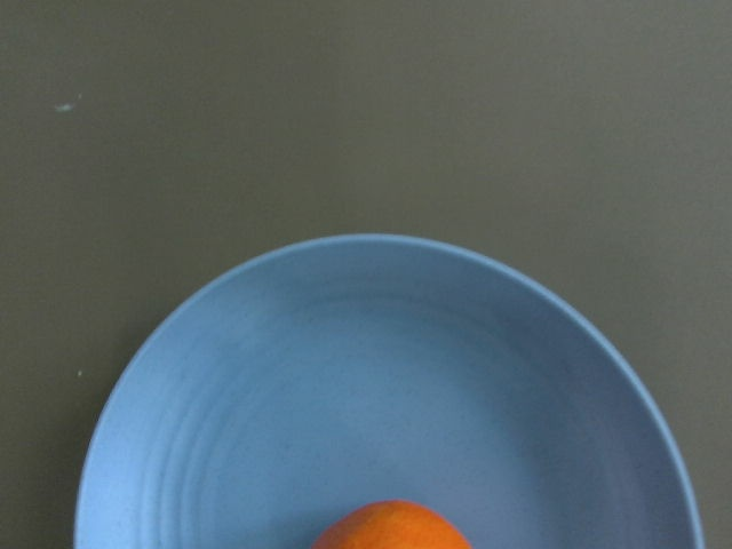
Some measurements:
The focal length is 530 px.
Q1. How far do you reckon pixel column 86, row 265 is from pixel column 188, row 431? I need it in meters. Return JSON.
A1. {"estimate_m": 0.095}

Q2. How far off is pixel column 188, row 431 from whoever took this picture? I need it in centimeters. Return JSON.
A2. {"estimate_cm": 22.2}

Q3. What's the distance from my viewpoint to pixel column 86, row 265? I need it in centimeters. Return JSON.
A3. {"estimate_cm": 25.0}

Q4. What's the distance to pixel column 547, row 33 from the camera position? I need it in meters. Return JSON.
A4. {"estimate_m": 0.220}

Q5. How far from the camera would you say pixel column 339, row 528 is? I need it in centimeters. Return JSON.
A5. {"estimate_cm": 18.6}

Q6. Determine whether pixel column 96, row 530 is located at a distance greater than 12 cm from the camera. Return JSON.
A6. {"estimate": true}

